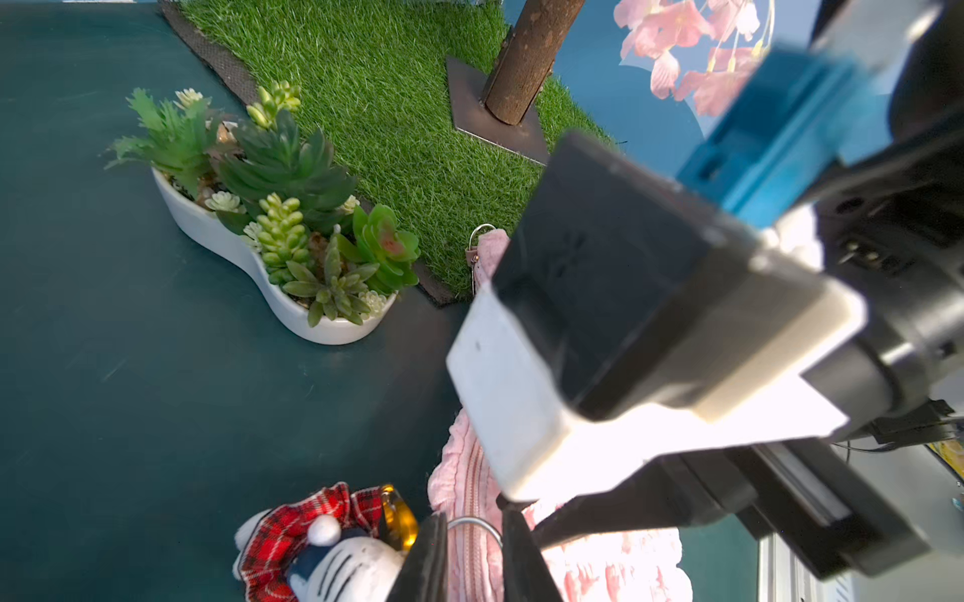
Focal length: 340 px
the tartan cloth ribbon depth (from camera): 143 mm.
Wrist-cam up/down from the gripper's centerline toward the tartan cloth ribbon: Down.
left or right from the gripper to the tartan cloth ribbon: Left.
